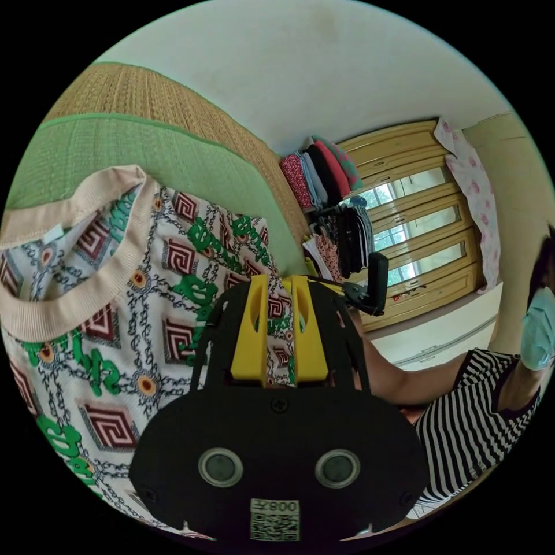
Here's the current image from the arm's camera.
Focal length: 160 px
quick q: the surface at x=238, y=181 farther from cam than the surface at x=236, y=342? Return a boolean. Answer: True
Compute the depth of the surface at x=294, y=220 in camera coordinates. No need to be exact. Say it as you would aloud. Answer: Eighty centimetres.
closer one? the surface at x=421, y=301 / the surface at x=198, y=325 Answer: The surface at x=198, y=325.
The surface at x=236, y=246 — depth? No need to be exact. Say it as you would aloud. Answer: Thirty-one centimetres.
Tell me if the surface at x=324, y=244 is beyond 150 centimetres from the camera. Return a boolean. Answer: False
